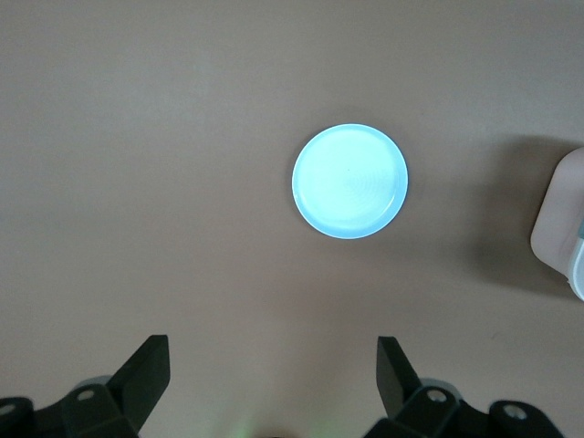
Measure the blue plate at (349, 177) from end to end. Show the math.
Real size ~ 18.5 cm
Opposite edges: (292, 181), (407, 181)
Size in pixels = 407 - 292 = 115 px
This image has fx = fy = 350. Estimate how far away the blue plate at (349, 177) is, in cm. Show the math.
Depth = focal length * real size / size in pixels = 350 * 18.5 / 115 = 56.3 cm
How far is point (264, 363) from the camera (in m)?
0.671
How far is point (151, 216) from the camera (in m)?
0.615
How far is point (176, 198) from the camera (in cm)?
60.6
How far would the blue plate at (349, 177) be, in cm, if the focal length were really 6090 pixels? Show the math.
Depth = focal length * real size / size in pixels = 6090 * 18.5 / 115 = 979.7 cm
